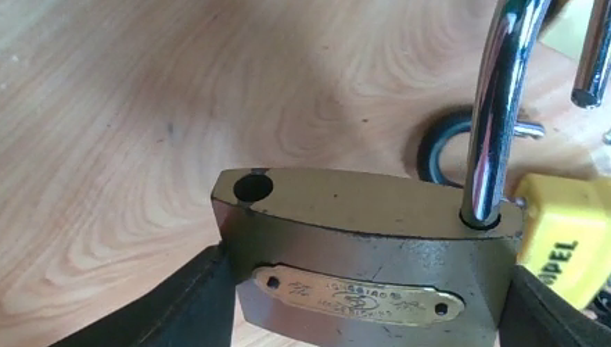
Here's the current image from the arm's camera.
Q1. Point (29, 251) is how far from the camera?
(A) 9.6 cm
(B) 20.9 cm
A1. (B) 20.9 cm

Q2. Which one is deeper in the image, point (538, 238) or point (18, 17)?
(A) point (538, 238)
(B) point (18, 17)
A2. (A) point (538, 238)

Q3. So which is further, point (240, 46) or point (204, 267)?
(A) point (240, 46)
(B) point (204, 267)
A3. (A) point (240, 46)

Q4. Between point (65, 294) and point (6, 52), which is at greater depth?
(A) point (65, 294)
(B) point (6, 52)
A4. (A) point (65, 294)

